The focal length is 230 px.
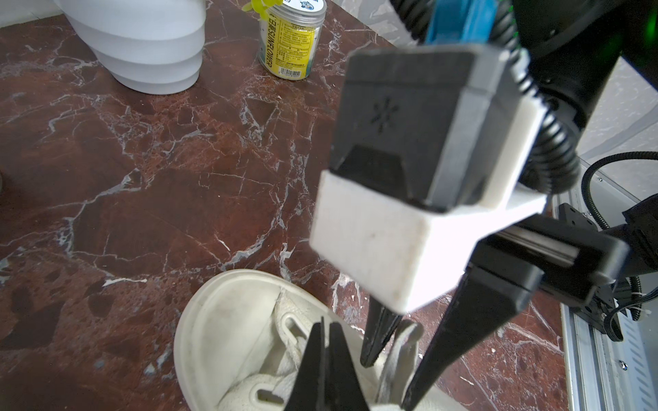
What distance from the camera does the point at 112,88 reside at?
0.249 m

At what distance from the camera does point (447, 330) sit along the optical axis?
0.337 ft

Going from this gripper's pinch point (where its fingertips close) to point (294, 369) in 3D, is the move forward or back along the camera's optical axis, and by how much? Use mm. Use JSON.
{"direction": "forward", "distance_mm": 49}

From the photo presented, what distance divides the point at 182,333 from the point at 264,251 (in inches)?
3.57

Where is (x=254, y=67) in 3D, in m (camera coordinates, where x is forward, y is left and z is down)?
(0.336, 0.107, -0.186)

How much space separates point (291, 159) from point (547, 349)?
36.8cm

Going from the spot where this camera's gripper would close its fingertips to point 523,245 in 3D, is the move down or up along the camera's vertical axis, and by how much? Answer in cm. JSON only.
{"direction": "up", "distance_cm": 3.5}

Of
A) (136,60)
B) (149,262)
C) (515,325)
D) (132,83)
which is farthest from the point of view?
(515,325)

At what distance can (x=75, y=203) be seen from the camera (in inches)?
7.51

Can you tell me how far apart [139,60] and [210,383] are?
0.265 m

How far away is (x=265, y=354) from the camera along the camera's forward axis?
0.468 ft

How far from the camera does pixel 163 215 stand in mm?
208

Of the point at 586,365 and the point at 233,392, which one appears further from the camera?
the point at 586,365

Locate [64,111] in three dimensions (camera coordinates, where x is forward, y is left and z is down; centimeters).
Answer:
(22.2, 25.4, -8.4)

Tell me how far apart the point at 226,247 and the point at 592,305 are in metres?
0.467

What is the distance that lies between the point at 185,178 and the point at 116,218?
62 millimetres

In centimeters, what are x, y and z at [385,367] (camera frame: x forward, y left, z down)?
(12.9, -3.2, 8.6)

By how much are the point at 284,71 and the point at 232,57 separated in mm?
77

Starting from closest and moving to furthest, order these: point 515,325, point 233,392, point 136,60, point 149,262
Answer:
point 233,392 → point 149,262 → point 136,60 → point 515,325

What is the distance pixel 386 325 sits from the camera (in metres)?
0.127

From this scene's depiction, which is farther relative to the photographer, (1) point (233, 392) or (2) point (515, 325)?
(2) point (515, 325)

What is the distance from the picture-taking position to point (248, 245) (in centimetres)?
21.9

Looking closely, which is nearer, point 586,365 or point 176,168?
point 176,168

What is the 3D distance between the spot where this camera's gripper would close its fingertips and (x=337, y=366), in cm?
2.5

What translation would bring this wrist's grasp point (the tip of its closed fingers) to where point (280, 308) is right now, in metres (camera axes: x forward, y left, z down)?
(0.062, 0.031, 0.015)

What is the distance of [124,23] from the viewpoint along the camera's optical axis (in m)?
0.190

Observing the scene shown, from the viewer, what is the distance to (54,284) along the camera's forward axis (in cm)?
16.4
